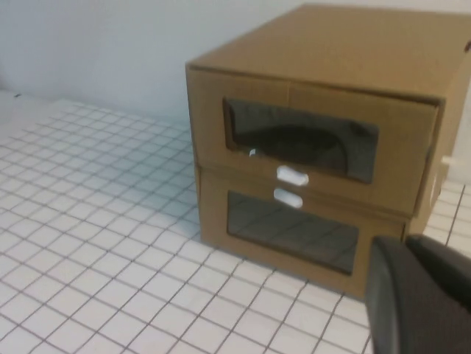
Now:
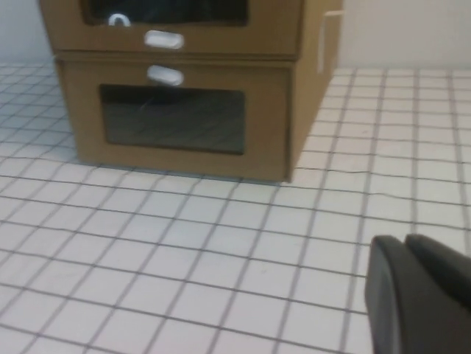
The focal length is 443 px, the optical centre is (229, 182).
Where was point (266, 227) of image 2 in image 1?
[365, 352]
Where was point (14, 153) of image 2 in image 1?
[147, 220]
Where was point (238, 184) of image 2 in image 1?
[340, 298]
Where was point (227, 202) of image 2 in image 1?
[330, 316]
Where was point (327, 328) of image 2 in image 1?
out of view
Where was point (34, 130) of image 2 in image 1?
[163, 197]
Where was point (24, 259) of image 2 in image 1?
[156, 334]
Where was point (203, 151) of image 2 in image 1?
[312, 261]
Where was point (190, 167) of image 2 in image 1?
[297, 270]
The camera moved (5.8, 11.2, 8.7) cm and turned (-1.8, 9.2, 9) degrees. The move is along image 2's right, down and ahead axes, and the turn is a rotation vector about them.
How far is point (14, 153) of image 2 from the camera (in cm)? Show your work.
In image 1: (147, 220)
Lens distortion: small
Corrected for the turn = (147, 220) rotated by (1.8, -9.2, -9) degrees = (77, 226)
Parallax in y = 226 - 153 = 73 px
Pixels from centre = 226 - 182 = 44 px
Depth = (focal length · move down - pixels from centre · move ahead) / parallax = (443 · 11.2 - 44 · 8.7) / 73 = (4961.6 - 382.8) / 73 = 4578.8 / 73 = 62.7 cm
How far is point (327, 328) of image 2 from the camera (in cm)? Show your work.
In image 1: out of view, so can't triangulate
Depth by eye ≈ 35.2 cm
